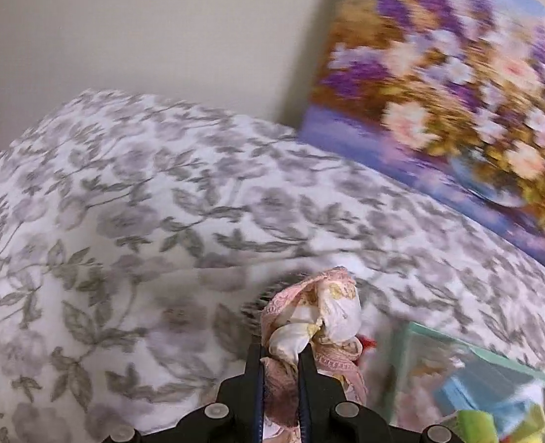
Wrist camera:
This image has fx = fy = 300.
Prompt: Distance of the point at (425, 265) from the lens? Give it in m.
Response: The camera is 0.333 m from the point at (425, 265).

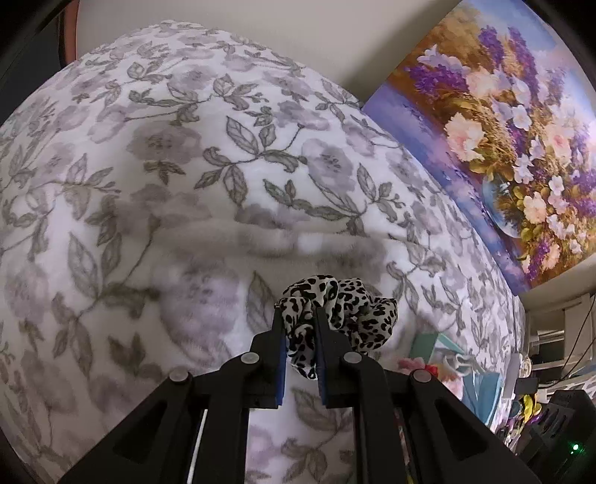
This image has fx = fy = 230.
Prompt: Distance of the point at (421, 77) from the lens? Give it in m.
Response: The camera is 0.218 m from the point at (421, 77).

